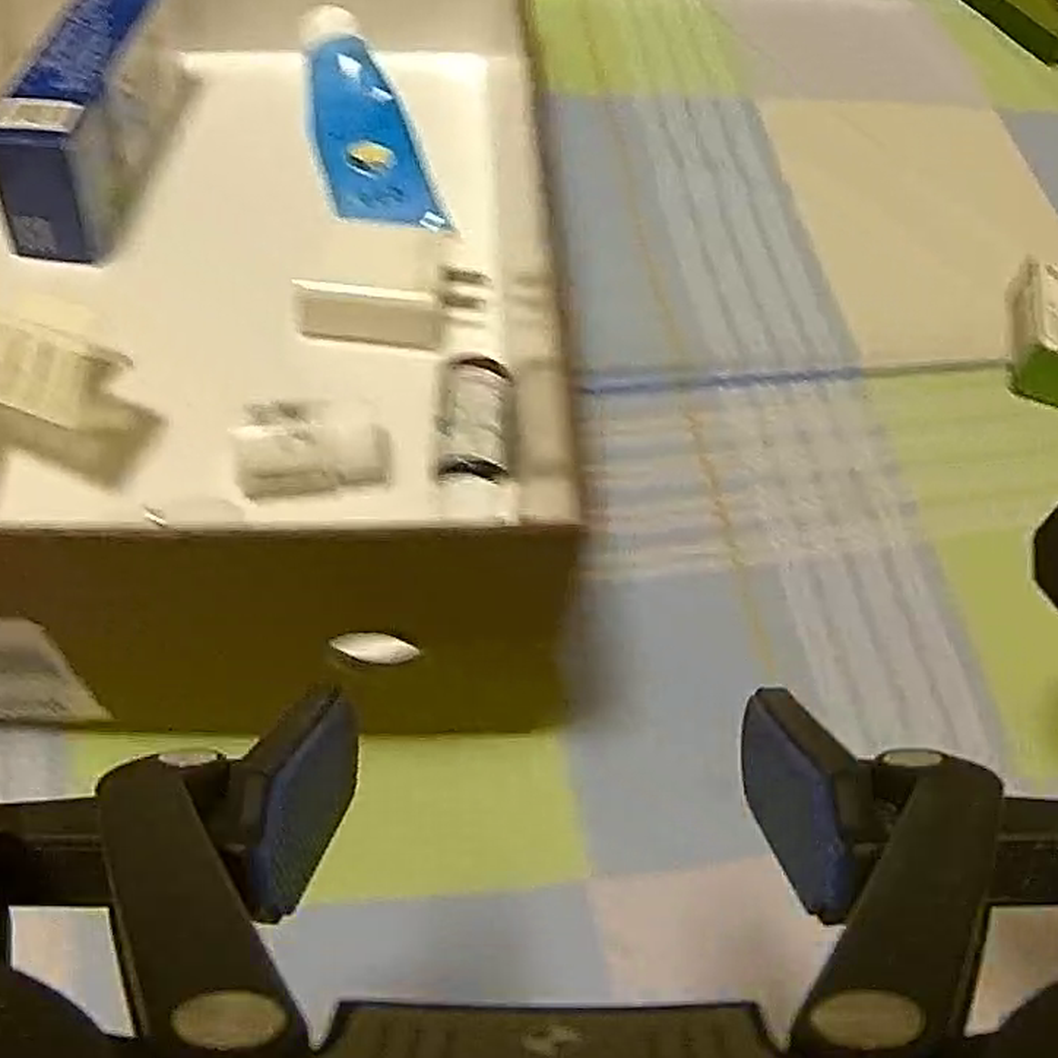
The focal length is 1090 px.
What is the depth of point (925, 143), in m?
0.522
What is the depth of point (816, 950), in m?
0.287
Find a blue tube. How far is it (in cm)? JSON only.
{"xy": [361, 138], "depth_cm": 45.2}
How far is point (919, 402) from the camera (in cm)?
41.9
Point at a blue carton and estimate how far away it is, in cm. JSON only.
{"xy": [78, 124], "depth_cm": 36.6}
